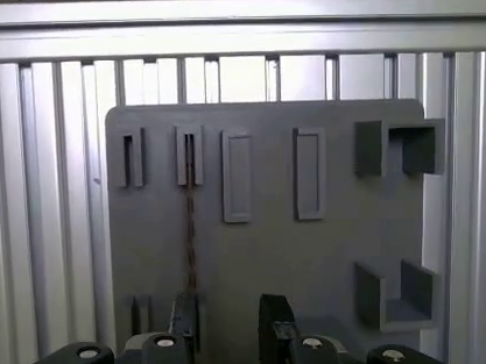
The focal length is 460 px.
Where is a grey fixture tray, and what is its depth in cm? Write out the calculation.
Location: (309, 186)
Edges: (113, 266), (420, 257)
Apparent size = sqrt((420 - 113)**2 + (266 - 257)**2) = 307 px
Real size ~ 20.4 cm
Depth = focal length * real size / apparent size = 460 * 20.4 / 307 = 30.6 cm
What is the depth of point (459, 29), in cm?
30.2
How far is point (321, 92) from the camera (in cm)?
30.0
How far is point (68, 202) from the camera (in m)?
0.300
